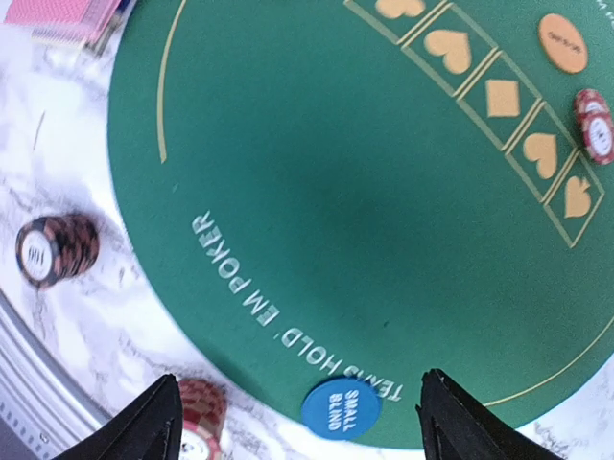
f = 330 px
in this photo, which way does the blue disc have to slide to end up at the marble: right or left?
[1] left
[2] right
[1] left

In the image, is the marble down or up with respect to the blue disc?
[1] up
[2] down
[1] up

